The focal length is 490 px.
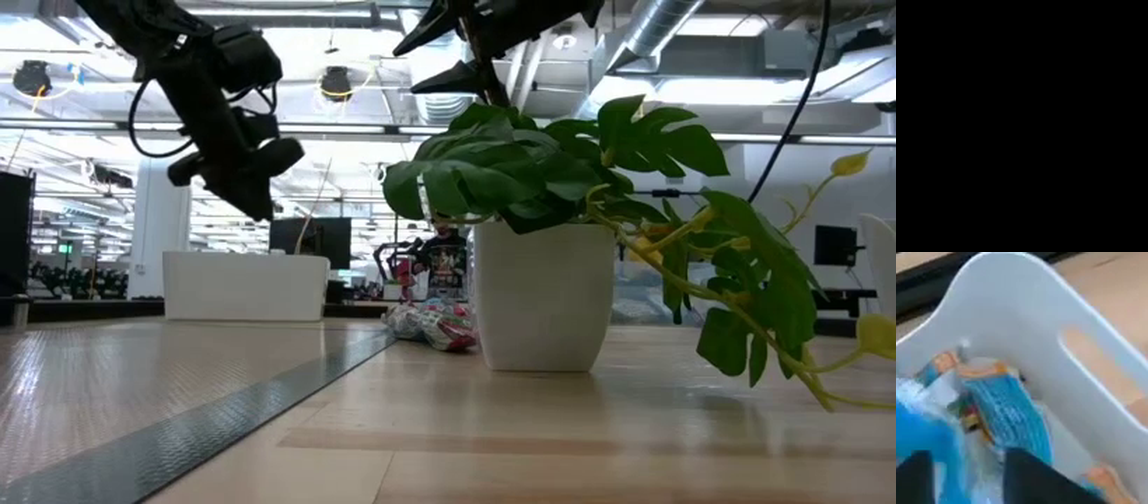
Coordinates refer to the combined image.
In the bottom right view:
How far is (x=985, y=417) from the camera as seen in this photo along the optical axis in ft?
0.737

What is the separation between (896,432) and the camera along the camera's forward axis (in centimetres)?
17.3

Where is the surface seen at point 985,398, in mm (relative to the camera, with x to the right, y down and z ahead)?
(-17, 9, 222)

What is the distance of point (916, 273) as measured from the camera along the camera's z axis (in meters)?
0.269

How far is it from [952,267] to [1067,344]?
0.078m

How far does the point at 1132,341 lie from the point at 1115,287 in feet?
0.127

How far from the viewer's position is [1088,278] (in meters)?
0.306

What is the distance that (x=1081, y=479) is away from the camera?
0.234 m

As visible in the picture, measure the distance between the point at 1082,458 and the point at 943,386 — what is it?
85 mm

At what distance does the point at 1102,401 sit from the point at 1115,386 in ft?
0.172

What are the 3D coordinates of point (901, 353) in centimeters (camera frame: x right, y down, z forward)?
(-5.5, -1.1, 21.7)

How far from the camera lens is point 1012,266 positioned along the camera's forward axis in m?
0.200

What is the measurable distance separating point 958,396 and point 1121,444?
0.076 metres

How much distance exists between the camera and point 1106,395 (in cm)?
21.8

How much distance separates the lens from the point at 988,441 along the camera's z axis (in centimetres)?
22.7

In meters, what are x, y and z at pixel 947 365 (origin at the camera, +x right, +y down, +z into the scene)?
(-0.033, -0.006, 0.214)

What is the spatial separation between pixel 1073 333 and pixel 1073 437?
0.196 ft

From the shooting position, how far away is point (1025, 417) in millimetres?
225
